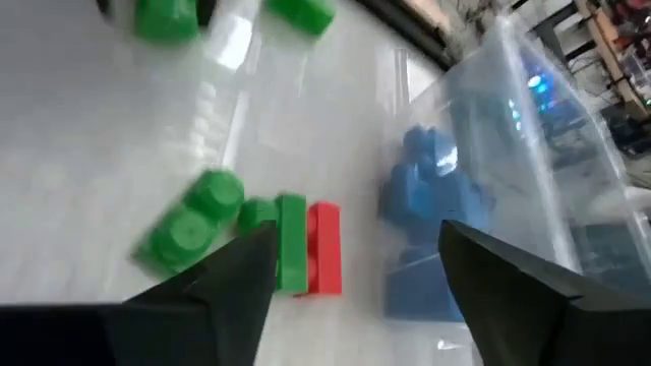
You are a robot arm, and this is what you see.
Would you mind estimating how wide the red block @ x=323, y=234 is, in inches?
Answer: The red block @ x=323, y=234: about 0.9 in.
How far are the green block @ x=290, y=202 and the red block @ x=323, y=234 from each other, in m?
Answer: Just about 0.032 m.
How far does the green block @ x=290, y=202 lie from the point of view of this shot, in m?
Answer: 0.220 m or so.
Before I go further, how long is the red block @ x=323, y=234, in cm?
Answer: Approximately 6.4 cm.
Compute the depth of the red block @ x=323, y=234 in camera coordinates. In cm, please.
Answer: Looks like 22.6 cm.
